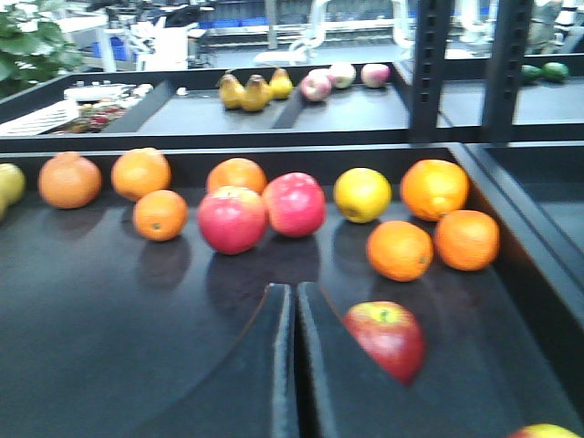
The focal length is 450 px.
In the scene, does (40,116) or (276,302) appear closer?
(276,302)

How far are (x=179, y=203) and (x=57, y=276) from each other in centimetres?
18.8

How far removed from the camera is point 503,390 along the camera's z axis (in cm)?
41.4

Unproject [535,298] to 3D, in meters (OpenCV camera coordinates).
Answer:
(0.254, 0.097, 0.469)

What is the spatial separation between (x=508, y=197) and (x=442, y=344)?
0.254 m

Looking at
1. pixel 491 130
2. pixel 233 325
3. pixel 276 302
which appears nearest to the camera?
pixel 276 302

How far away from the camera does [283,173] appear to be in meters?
0.842

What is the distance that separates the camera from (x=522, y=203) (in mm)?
591

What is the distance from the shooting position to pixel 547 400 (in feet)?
1.317

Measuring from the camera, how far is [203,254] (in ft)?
2.130

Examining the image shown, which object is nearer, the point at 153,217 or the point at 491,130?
the point at 153,217

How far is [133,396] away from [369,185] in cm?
41.0

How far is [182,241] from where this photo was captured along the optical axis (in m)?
0.685

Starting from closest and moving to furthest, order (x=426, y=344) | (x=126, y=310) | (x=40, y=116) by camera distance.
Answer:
(x=426, y=344), (x=126, y=310), (x=40, y=116)

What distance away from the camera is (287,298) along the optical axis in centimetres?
10.7

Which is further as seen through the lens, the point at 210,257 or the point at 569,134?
the point at 569,134

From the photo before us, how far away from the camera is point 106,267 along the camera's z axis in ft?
2.068

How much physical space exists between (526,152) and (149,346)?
0.674 meters

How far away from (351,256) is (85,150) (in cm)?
64.6

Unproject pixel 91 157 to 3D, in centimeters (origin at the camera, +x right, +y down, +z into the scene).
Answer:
(-36.7, -8.9, 85.0)

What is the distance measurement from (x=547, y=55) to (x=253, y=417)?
173.5 cm

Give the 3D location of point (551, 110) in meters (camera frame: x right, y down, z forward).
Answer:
(0.677, -0.242, 1.171)

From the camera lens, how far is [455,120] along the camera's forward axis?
935 millimetres
